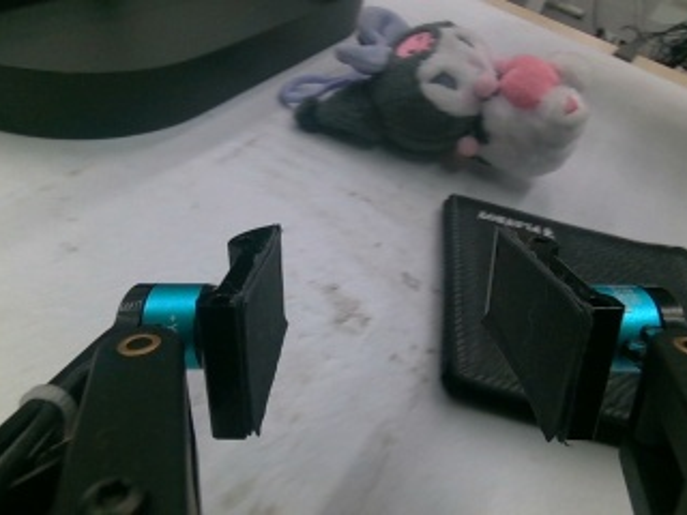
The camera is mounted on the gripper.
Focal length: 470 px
Q1. Kindly provide the distance between the plush near (449, 101) and pixel (580, 61).
A) 1cm
B) 2cm
C) 4cm
D) 6cm
A1. D) 6cm

Q2. Say how much deeper pixel (310, 33) sits than pixel (524, 155).
A) 10cm
B) 4cm
C) 3cm
D) 7cm
A2. D) 7cm

Q3. From this vantage point, how far off is the plush near (449, 101)?
A) 20cm
B) 32cm
C) 78cm
D) 50cm
A3. A) 20cm

Q4. What's the camera's distance to pixel (531, 282)?
A) 5cm
B) 9cm
C) 30cm
D) 16cm
A4. B) 9cm

Q5. Is pixel (557, 453) in excess of 10cm from the lens?
A) Yes
B) No
A5. A) Yes

Q6. Now determine: pixel (580, 61) or pixel (232, 421), which is farther from the camera?
A) pixel (232, 421)
B) pixel (580, 61)
A6. B) pixel (580, 61)

